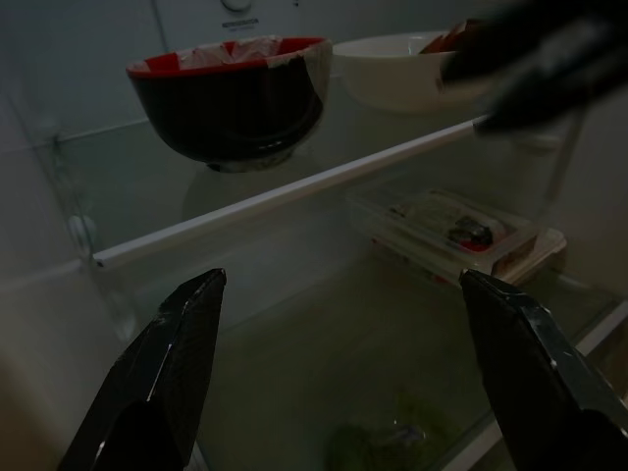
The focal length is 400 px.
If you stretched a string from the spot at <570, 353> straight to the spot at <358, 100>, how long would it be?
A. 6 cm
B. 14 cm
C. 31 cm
C
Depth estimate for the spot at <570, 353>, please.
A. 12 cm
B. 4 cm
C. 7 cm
C
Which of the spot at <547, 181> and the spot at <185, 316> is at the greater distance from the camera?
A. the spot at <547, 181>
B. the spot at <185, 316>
A
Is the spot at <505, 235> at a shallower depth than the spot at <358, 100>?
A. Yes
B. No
B
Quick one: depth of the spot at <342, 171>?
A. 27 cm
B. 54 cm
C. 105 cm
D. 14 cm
A
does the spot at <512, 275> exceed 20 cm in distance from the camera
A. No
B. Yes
B
